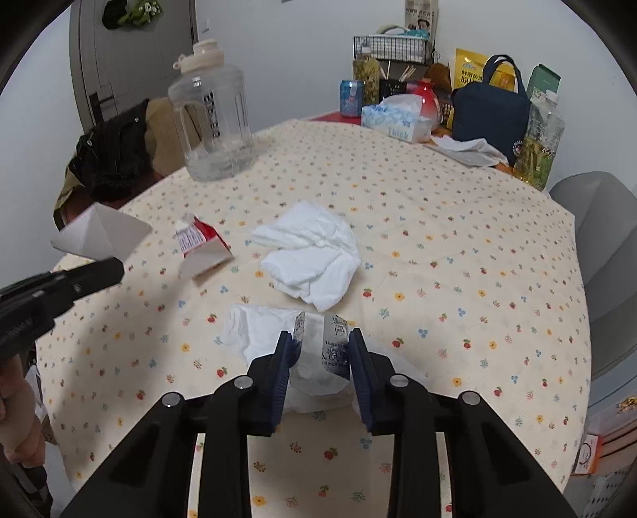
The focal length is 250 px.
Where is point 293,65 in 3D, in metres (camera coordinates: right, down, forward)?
(-0.119, -0.971, 0.833)

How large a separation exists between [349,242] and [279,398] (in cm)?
12.1

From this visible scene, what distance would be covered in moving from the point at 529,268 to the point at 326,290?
0.780 ft

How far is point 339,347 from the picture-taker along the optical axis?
0.12 meters

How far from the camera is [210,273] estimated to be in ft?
0.69

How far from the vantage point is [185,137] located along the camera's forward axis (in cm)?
29.0

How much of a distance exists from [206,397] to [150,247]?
24.1cm

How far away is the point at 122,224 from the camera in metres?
0.12

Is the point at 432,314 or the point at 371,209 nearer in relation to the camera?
the point at 432,314

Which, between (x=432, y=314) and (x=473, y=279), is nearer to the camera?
(x=432, y=314)

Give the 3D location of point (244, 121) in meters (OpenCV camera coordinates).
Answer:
(-0.113, -0.231, 0.308)

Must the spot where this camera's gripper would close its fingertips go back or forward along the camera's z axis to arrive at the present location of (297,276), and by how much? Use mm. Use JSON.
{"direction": "forward", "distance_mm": 28}

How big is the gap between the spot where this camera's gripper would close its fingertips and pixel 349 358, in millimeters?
23

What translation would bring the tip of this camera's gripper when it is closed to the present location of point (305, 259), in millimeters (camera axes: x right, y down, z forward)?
(-10, -46, 36)

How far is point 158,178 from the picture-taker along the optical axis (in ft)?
1.64

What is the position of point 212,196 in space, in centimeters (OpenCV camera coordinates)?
(-14.7, -10.6, 30.4)

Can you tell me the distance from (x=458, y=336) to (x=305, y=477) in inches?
5.68

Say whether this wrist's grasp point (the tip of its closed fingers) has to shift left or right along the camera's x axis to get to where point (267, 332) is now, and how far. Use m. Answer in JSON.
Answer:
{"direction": "left", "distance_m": 0.035}

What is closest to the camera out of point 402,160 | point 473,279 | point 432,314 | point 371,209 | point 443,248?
point 432,314

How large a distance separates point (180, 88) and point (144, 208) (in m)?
0.19

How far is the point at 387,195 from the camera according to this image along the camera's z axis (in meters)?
0.28

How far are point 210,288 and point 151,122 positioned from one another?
582 millimetres

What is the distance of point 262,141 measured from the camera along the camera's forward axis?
1.460 ft

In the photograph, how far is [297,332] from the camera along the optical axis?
0.13 meters

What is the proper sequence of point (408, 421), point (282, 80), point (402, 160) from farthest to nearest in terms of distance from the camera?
point (282, 80)
point (402, 160)
point (408, 421)

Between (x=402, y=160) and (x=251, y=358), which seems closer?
(x=251, y=358)

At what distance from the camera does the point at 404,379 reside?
3.03 inches
